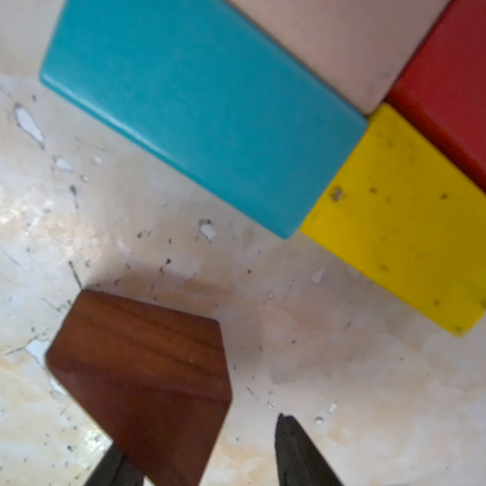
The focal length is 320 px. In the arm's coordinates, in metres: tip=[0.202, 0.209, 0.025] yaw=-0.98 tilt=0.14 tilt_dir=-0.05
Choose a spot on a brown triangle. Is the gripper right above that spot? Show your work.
Brown triangle: at (145, 375)
Going straight down, the gripper lands at: (206, 392)
Gap right in the image ~ -0.017 m
Gap up in the image ~ 0.029 m
Image right, in the arm's axes = (cos(yaw), sin(yaw)) = (cos(-0.98), sin(-0.98)) = (0.557, -0.830)
Image up, in the arm's axes = (-sin(yaw), cos(yaw)) = (0.830, 0.557)
Move = gap right * image right + gap up * image up = -0.017 * (0.557, -0.830) + 0.029 * (0.830, 0.557) = (0.015, 0.030) m
Goal = tip + move = (0.202, 0.209) + (0.015, 0.030) = (0.217, 0.239) m
Distance to move = sqrt(0.015**2 + 0.030**2) = 0.034 m
Lined up (within 0.02 m)? 0.034 >= 0.02, so no
